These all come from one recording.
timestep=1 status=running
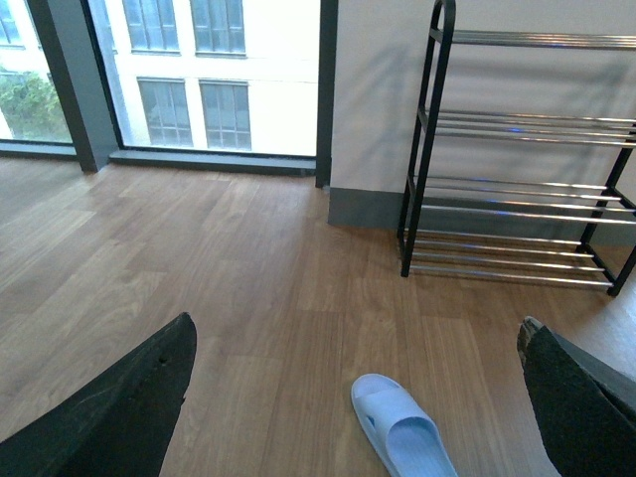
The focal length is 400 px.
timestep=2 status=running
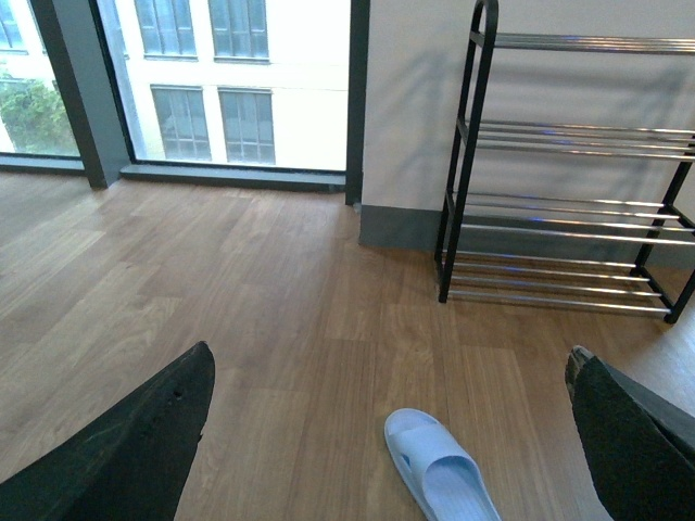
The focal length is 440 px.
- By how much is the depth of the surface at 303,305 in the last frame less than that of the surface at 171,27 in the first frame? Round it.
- 2 feet
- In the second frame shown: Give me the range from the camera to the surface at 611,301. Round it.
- 3 feet
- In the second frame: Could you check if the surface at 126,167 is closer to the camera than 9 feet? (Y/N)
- Y
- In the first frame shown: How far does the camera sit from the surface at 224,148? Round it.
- 6 feet
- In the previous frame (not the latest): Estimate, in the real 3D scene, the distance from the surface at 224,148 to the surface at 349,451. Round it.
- 5 feet
